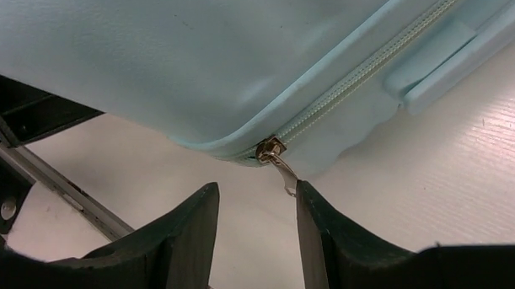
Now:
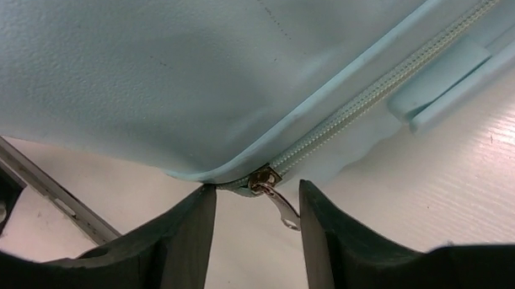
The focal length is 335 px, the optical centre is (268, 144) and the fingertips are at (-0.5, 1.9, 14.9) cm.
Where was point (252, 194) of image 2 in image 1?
[259, 164]
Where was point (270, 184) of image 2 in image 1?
[276, 153]
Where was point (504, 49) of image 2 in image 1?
[488, 28]
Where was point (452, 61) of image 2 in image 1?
[441, 39]
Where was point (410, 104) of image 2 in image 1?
[403, 81]
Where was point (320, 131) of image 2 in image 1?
[322, 102]
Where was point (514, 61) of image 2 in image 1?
[498, 39]
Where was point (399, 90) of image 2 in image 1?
[393, 66]
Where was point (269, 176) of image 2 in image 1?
[274, 146]
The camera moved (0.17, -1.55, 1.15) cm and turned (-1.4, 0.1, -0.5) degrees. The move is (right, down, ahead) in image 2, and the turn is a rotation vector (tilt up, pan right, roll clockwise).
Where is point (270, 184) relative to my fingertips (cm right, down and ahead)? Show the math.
Match in image 1: (276, 153)
Lens distortion: small
Without the rotation = (276, 153) rotated by (1.4, -0.1, 0.5) degrees = (275, 145)
Shift in y = 145 - 184 = -39 px
Pixels from centre = 145 - 144 = 1 px
Depth = (focal length × move down - pixels from centre × move ahead) / shift = (335 × (-1.55) - 1 × 1.15) / (-39) = (-519.25 - 1.15) / (-39) = -520.4 / (-39) = 13.3 cm
Right of the camera = (x - centre x) × depth / focal length = (270 - 268) × 13.3 / 335 = 0.1 cm
Down from the camera = (y - centre y) × depth / focal length = (184 - 144) × 13.3 / 335 = 1.6 cm
Offset = (right, down, depth) - fingertips = (0.1, 1.6, 13.3) - (-0.5, 1.9, 14.9) = (0.6, -0.3, -1.6) cm
Would the fingertips close on that exact spot? maybe
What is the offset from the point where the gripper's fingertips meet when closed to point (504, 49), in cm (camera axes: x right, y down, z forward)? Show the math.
Match in image 1: (488, 28)
Lens distortion: small
Without the rotation = (488, 28) rotated by (1.4, -0.1, 0.5) degrees = (490, 21)
Shift in y = 21 - 49 = -28 px
Pixels from centre = 21 - 144 = -123 px
Depth = (focal length × move down - pixels from centre × move ahead) / shift = (335 × (-1.55) - (-123) × 1.15) / (-28) = (-519.25 - (-141.45)) / (-28) = -377.8 / (-28) = 13.5 cm
Right of the camera ≈ 9.7 cm
Down from the camera ≈ -3.9 cm
Offset = (right, down, depth) - fingertips = (9.7, -3.9, 13.5) - (-0.5, 1.9, 14.9) = (10.2, -5.8, -1.4) cm
Would the fingertips close on that exact spot? no
